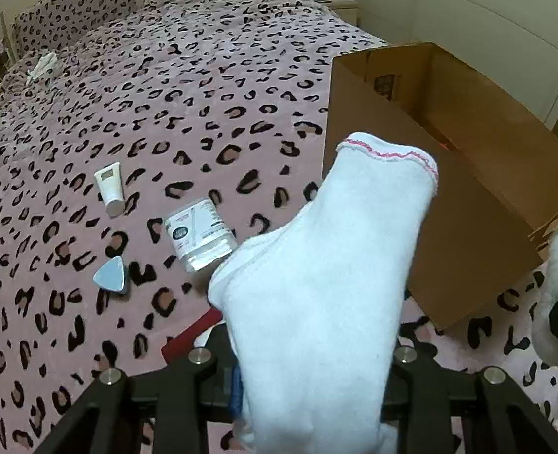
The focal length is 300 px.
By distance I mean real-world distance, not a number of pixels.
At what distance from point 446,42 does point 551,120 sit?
0.577 meters

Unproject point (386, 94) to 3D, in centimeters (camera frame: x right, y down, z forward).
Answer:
(11.5, -14.3, 29.1)

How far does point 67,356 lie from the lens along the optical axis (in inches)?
10.47

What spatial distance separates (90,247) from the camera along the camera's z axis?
33.8 centimetres

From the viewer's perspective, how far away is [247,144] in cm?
40.9

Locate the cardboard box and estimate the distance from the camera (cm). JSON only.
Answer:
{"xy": [458, 205], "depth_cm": 17.6}

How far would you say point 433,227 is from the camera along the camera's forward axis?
211 mm

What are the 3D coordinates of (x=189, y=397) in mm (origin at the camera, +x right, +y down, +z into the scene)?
(-23, 41, 64)

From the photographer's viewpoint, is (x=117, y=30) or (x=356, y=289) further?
(x=117, y=30)

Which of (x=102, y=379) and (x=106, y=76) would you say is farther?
(x=106, y=76)

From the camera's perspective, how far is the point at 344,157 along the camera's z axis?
0.113 meters

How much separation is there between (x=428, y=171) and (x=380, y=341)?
6.5cm

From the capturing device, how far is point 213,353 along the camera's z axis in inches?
3.20

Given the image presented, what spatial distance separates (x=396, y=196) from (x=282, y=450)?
86mm

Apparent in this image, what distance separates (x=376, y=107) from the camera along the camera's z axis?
0.681ft

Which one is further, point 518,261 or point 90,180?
point 90,180

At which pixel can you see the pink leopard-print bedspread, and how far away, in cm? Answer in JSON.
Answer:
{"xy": [63, 333], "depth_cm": 28.0}

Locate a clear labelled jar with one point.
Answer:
(199,241)

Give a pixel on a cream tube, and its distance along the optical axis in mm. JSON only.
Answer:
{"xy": [109, 189], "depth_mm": 368}

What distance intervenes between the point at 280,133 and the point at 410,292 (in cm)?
27.3

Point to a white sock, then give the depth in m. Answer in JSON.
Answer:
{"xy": [325, 283], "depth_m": 0.080}

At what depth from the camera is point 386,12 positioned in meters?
1.214
